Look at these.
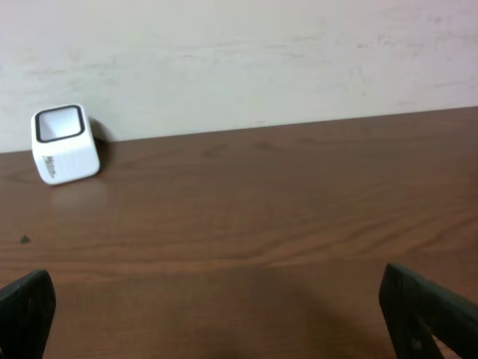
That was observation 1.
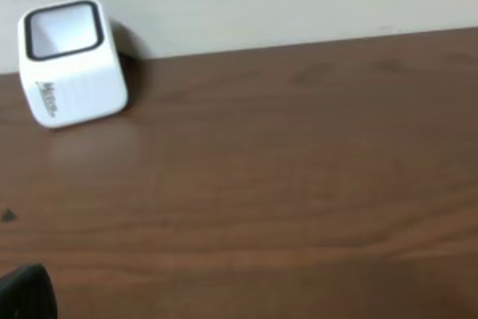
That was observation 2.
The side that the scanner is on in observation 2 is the left.
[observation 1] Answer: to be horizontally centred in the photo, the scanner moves right.
